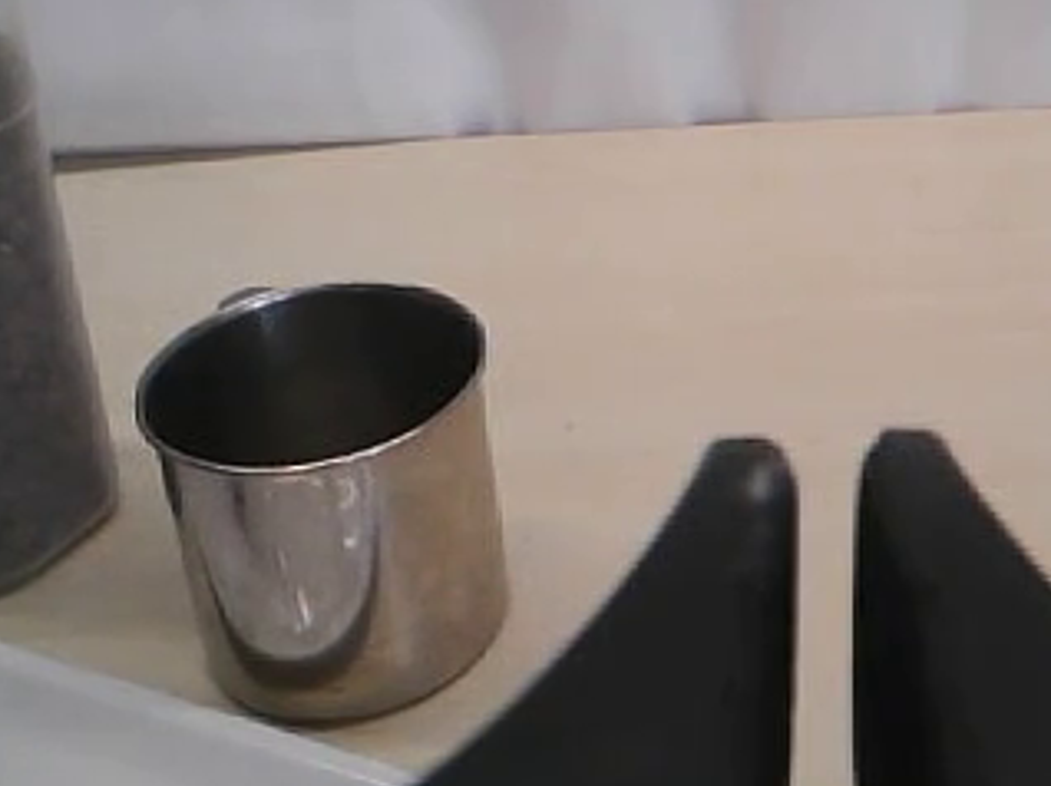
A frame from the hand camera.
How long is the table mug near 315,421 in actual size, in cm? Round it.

11

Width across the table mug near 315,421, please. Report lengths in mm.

76

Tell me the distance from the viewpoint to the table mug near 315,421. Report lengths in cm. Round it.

44

